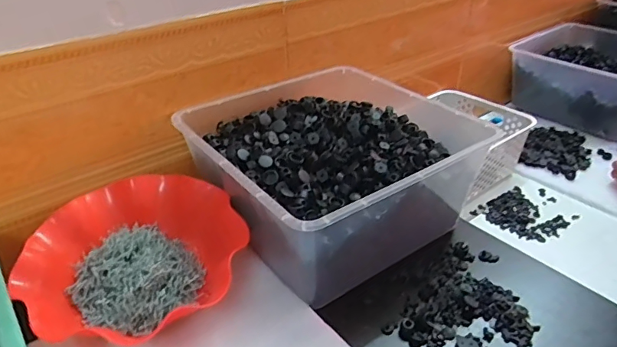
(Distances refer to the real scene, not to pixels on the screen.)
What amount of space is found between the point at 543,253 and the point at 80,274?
679 millimetres

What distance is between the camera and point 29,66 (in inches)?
19.18

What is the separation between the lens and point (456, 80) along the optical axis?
1074 mm

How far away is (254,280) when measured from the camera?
535 mm

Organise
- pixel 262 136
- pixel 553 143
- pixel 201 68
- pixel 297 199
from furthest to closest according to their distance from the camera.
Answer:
pixel 553 143 → pixel 201 68 → pixel 262 136 → pixel 297 199

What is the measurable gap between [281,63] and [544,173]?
0.575m

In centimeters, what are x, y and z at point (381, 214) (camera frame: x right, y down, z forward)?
(7.5, 4.2, 48.4)

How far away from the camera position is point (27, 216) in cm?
55.1

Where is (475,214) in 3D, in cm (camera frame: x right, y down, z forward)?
(29.4, 7.2, 83.0)

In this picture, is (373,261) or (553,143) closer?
(373,261)

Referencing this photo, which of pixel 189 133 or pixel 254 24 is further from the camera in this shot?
pixel 254 24

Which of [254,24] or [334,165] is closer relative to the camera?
[334,165]

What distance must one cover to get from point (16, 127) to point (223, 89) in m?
0.252

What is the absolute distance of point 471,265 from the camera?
0.565 meters

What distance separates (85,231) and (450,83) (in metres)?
0.851

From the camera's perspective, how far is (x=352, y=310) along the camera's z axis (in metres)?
0.500

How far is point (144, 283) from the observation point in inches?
18.79

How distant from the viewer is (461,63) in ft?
3.365

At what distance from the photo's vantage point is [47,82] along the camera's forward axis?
50.2 cm

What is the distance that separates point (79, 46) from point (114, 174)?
15.9cm

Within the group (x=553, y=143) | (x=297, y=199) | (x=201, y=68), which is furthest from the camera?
(x=553, y=143)

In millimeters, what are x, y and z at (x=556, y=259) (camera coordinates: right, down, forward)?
(403, 140, 769)

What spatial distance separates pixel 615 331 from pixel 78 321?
0.550 m
